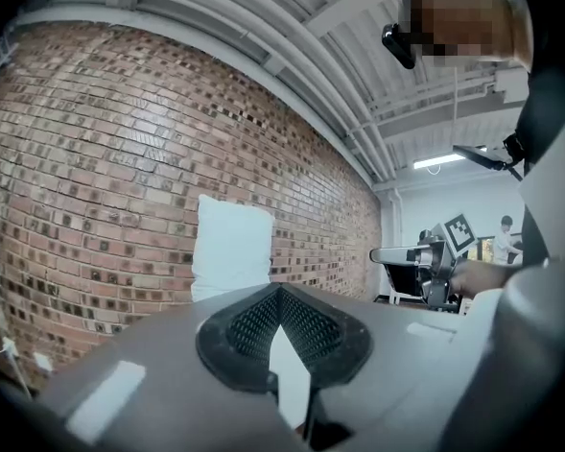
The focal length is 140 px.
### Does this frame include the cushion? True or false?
True.

